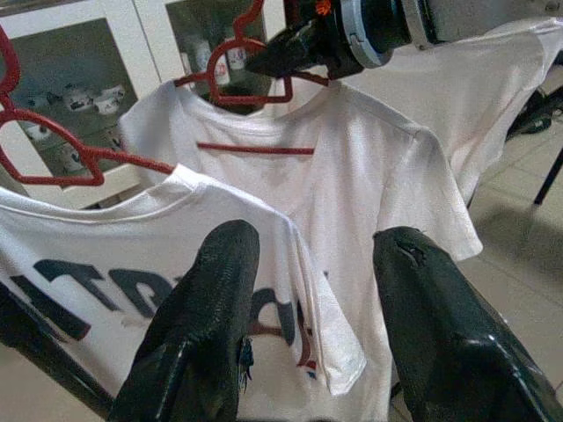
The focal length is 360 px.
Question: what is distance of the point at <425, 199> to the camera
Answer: Roughly 33.9 centimeters.

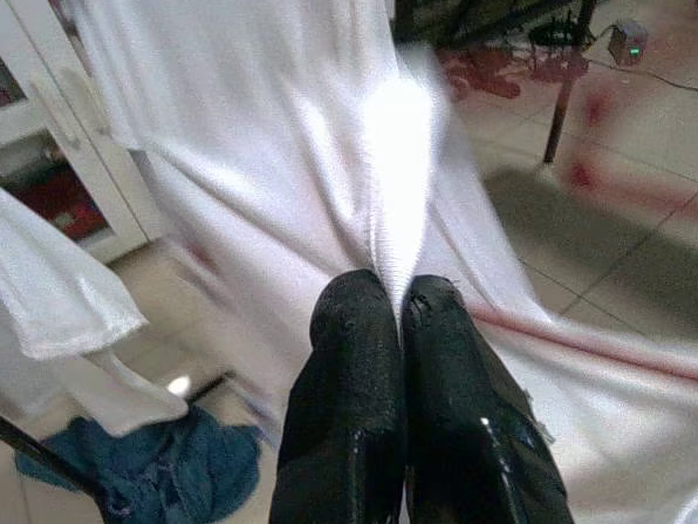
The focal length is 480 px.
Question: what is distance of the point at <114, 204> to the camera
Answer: Roughly 116.0 centimeters.

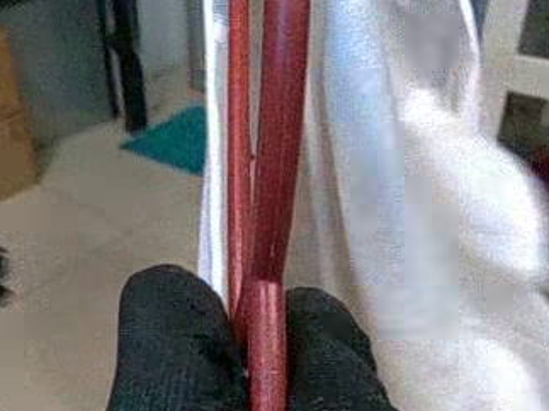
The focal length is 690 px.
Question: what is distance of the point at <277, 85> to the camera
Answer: Roughly 7.4 centimeters.

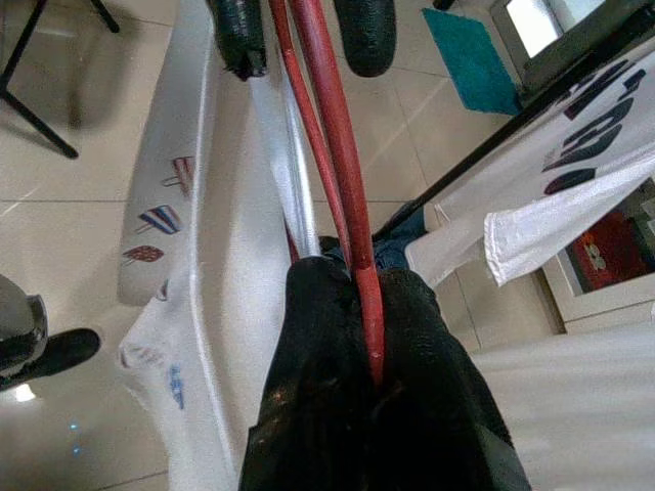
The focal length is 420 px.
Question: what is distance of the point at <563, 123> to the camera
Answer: Roughly 64.7 centimeters.

